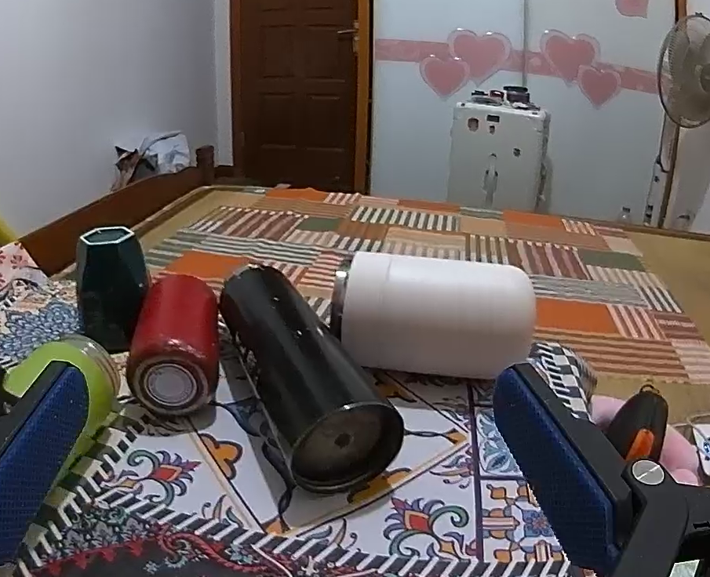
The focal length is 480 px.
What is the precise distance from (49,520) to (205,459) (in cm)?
9.8

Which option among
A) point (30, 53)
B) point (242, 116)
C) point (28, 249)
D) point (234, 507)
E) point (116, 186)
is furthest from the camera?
point (242, 116)

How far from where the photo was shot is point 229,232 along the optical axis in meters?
1.11

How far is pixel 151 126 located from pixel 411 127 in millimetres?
1244

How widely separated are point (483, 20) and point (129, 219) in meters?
1.68

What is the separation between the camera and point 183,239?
1.07 metres

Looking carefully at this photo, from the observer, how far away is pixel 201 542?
20.6cm

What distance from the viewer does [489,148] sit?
1.72 m

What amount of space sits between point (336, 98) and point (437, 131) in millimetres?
843

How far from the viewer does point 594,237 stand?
3.955ft

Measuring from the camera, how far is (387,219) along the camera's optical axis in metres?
1.25

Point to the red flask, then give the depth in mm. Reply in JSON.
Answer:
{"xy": [177, 345], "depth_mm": 270}

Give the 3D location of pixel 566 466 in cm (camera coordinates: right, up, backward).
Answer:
(4.2, -3.5, -8.5)

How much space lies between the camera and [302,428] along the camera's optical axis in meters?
0.22

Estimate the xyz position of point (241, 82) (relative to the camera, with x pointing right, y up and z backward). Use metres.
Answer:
(-0.679, 1.256, -2.717)

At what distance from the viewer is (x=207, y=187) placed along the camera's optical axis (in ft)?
4.77

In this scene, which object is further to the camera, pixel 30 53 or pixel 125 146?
pixel 125 146

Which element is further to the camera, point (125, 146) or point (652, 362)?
point (125, 146)
